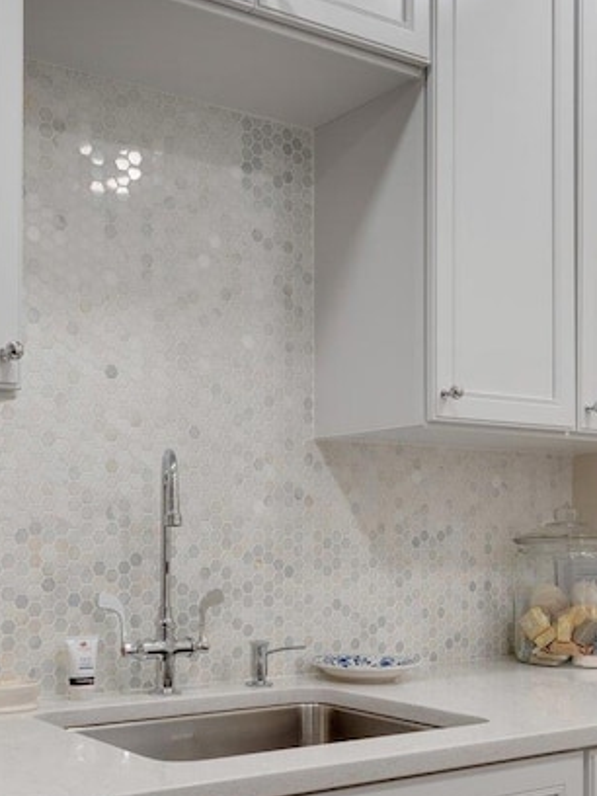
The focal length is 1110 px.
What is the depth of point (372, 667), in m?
2.225
